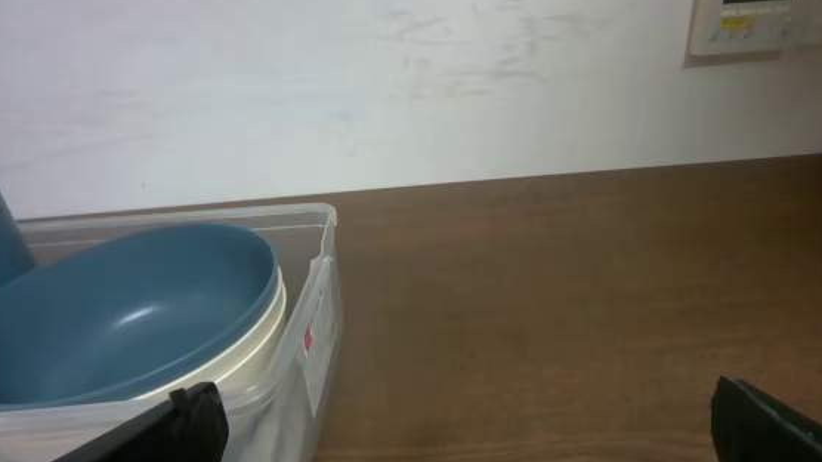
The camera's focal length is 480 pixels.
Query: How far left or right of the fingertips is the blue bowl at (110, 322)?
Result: Probably 24.5 cm to the left.
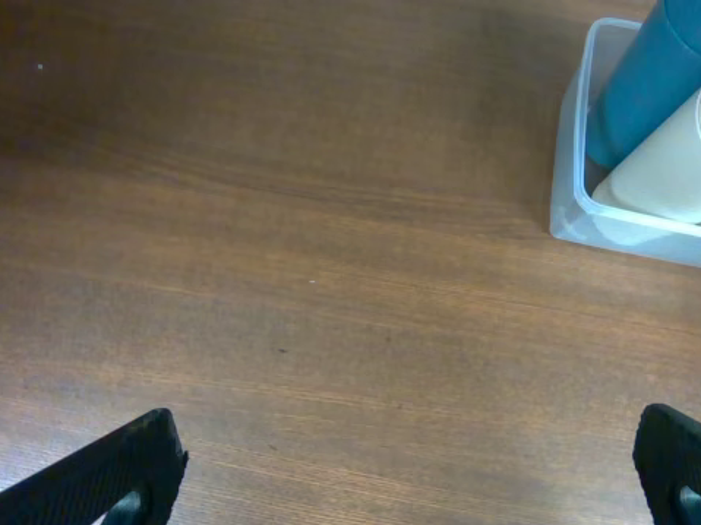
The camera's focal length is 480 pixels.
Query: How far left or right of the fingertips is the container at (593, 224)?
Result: Probably 14.8 cm to the right.
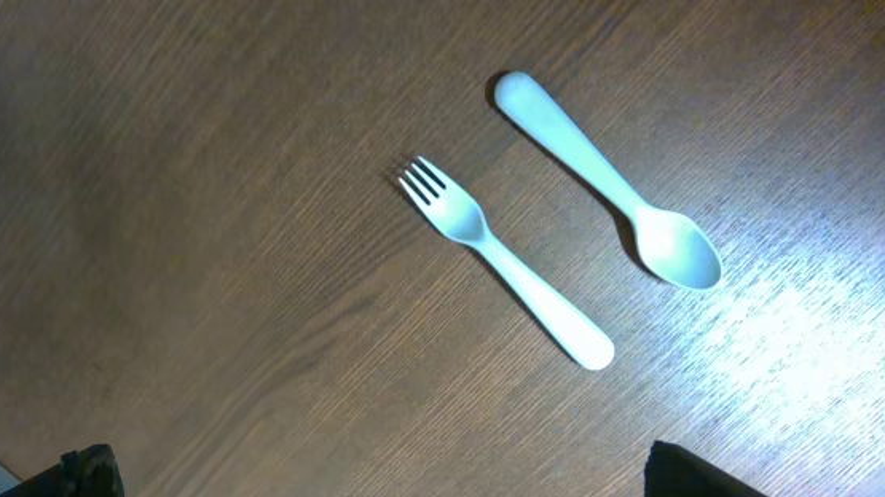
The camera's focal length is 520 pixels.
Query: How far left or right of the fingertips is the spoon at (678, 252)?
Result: Probably 16.9 cm to the right.
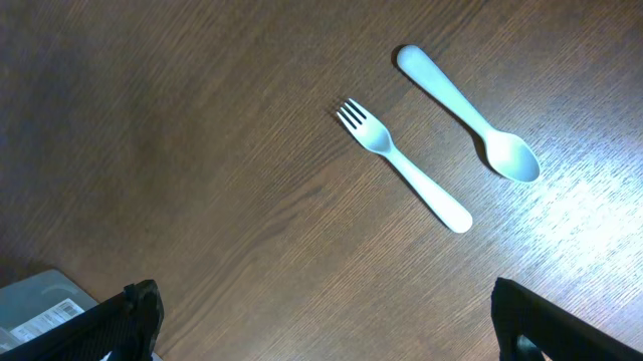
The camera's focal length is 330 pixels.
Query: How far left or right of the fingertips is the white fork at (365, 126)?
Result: Probably 4.0 cm to the right.
